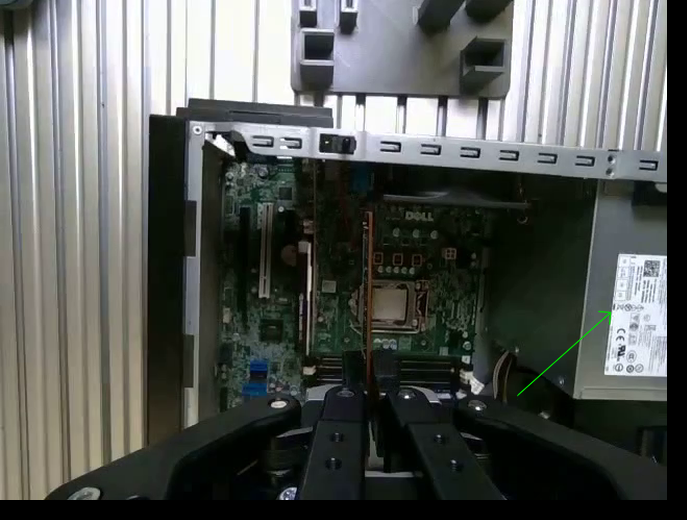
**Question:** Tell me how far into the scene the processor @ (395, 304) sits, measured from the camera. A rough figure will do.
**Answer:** 0.39 m

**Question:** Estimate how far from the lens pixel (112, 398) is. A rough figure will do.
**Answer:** 0.40 m

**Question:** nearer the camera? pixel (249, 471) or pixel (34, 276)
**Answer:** pixel (249, 471)

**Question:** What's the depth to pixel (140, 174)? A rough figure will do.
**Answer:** 0.38 m

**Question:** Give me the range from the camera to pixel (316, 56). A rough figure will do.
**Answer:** 0.36 m

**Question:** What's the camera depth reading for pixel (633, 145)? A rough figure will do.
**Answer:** 0.40 m

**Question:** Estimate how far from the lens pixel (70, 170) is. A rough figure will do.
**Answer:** 0.38 m

